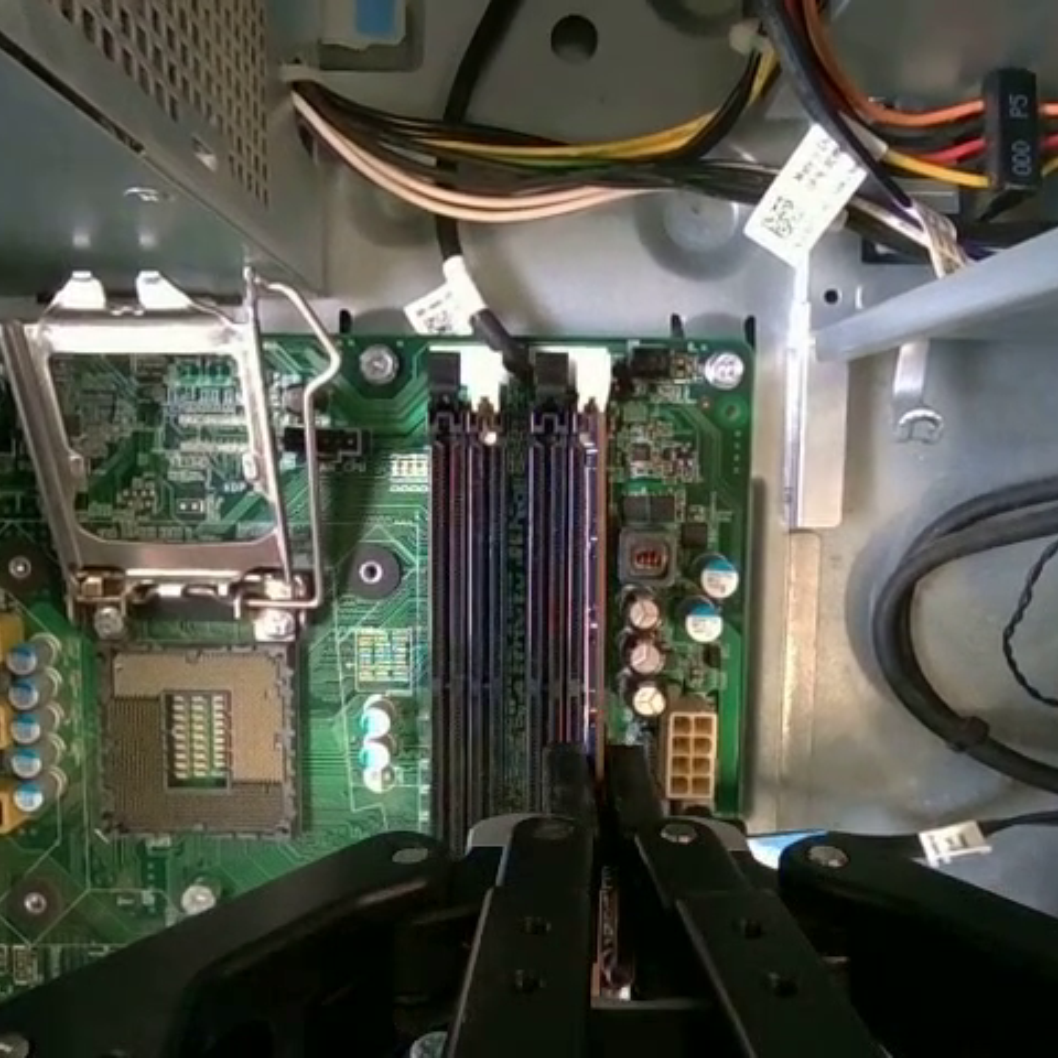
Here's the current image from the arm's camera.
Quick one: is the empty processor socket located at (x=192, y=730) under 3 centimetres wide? No.
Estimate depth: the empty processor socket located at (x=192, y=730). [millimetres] About 188 millimetres.
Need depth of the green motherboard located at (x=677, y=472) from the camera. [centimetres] About 18.5 centimetres.
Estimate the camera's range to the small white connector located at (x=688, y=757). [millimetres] About 179 millimetres.
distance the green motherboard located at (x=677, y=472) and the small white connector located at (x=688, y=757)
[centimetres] About 5.9 centimetres.
